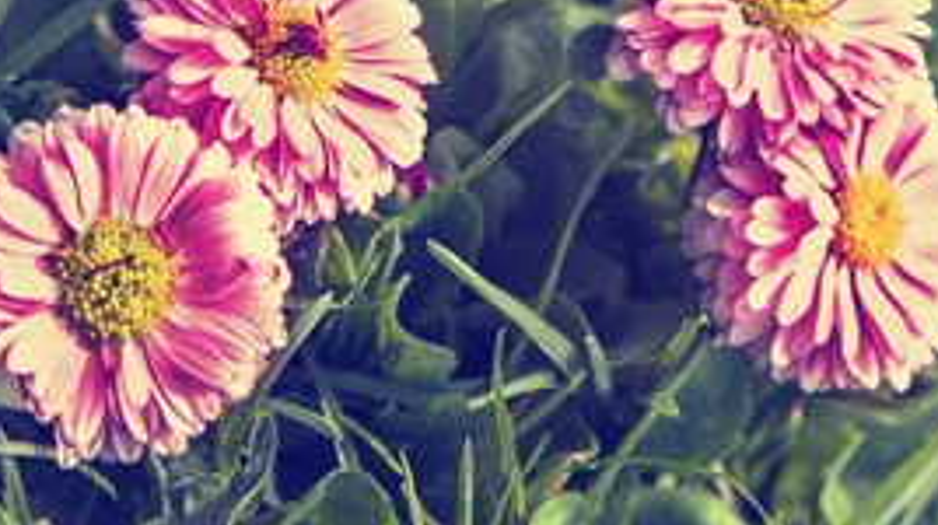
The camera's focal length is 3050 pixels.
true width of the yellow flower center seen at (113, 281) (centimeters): 1.3
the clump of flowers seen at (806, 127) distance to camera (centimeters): 35.5
